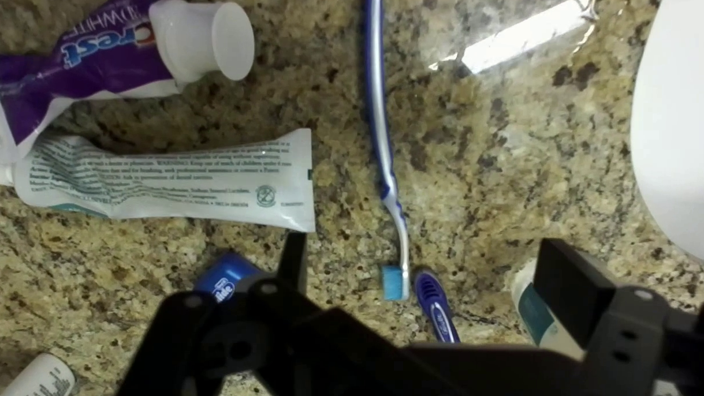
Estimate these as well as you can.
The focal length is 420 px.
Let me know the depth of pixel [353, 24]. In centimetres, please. Estimated at 19.8 centimetres.
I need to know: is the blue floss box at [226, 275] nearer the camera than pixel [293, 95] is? no
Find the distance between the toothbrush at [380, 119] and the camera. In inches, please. Approximately 8.4 inches.
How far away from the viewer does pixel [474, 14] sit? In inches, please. 7.7 inches or so.
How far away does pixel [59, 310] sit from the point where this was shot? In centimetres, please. Depth: 28.2 centimetres.
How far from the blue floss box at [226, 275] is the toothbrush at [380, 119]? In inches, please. Straight line: 5.0 inches.
